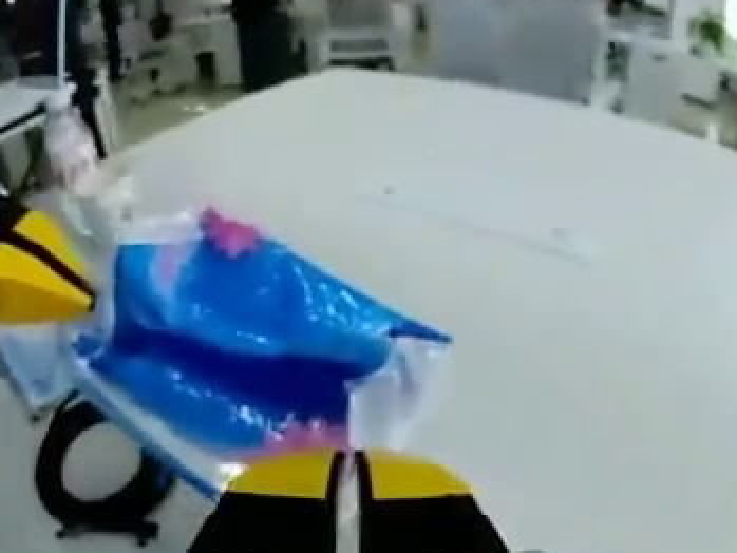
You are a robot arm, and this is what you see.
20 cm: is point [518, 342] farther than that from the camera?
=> Yes
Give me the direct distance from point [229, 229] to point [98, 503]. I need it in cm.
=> 18.5
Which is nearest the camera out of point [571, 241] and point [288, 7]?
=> point [571, 241]
